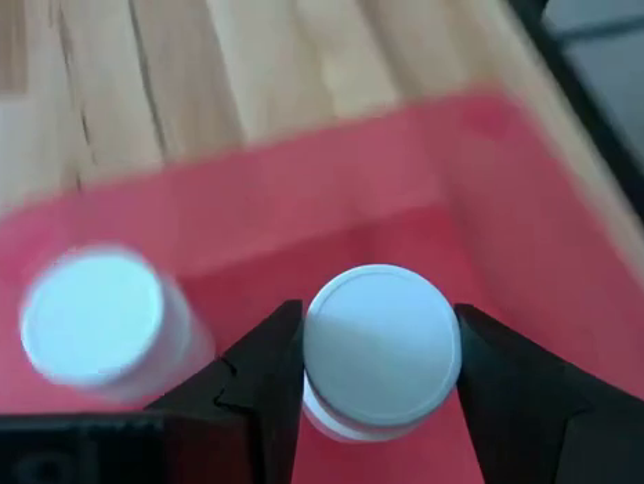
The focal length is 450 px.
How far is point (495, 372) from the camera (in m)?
0.081
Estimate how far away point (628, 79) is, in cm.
155.5
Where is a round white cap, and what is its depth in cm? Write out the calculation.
Position in the image: (383, 338)
Endpoints: (382, 266), (382, 425)
Span in pixels = 425 − 266 = 159 px
Real span ≈ 3.4 cm
Distance = focal length × real span / span in pixels = 450 × 3.4 / 159 = 9.6 cm
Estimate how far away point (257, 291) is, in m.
0.196
